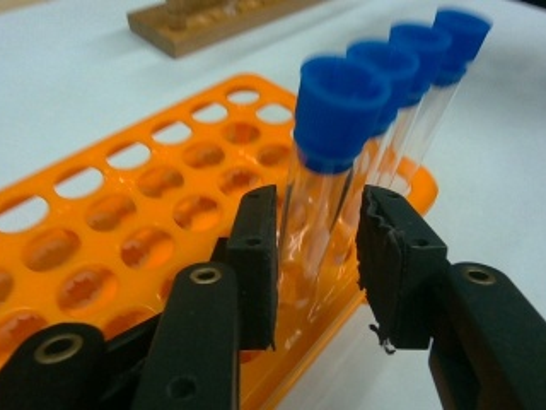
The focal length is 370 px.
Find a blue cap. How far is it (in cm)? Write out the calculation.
Pixel: (355, 81)
Opposite edges: (333, 172), (348, 61)
Size in the image = sqrt((348 - 333)**2 + (172 - 61)**2) = 112 px
True size ~ 2.0 cm
Distance from the camera = focal length * true size / size in the image = 370 * 2.0 / 112 = 6.6 cm
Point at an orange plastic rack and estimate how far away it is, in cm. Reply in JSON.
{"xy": [67, 251], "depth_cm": 13.0}
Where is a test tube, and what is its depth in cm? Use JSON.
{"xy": [347, 123], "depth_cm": 6.2}
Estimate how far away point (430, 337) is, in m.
0.079
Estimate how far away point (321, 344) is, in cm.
12.7
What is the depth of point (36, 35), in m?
0.313
